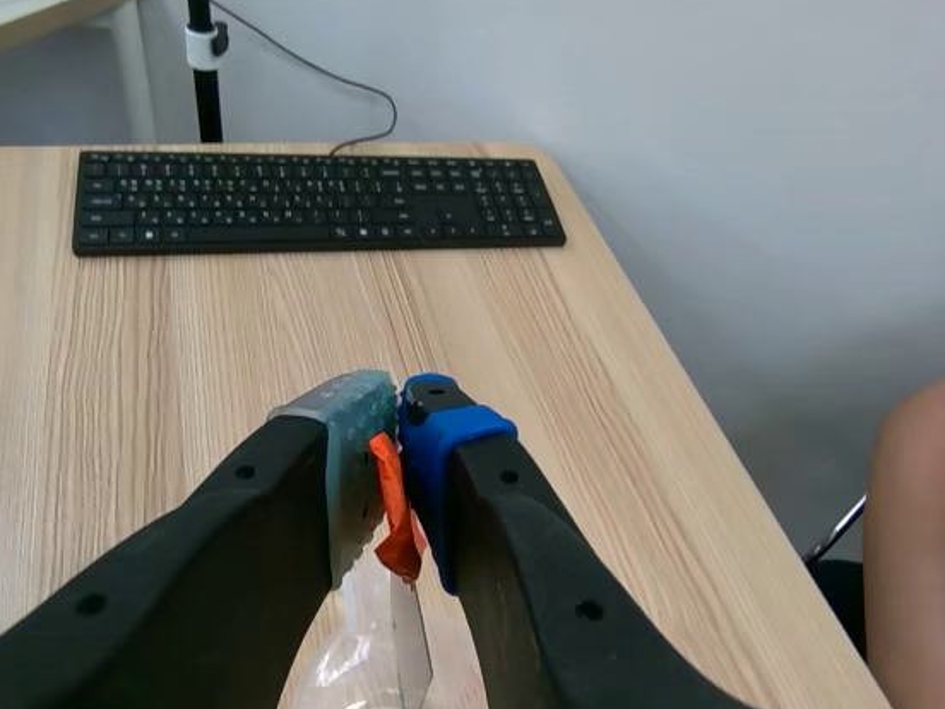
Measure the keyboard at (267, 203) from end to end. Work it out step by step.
Physical size: about 40.8 cm
Edges: (76, 203), (552, 203)
Size in pixels = 552 - 76 = 476 px
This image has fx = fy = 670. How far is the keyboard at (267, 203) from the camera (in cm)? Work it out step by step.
Depth = focal length * physical size / size in pixels = 670 * 40.8 / 476 = 57.4 cm
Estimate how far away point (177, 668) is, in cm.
6.8
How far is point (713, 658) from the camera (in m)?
0.411
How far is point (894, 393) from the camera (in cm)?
74.1
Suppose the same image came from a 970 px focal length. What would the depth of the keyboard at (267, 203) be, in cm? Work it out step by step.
Depth = focal length * physical size / size in pixels = 970 * 40.8 / 476 = 83.1 cm
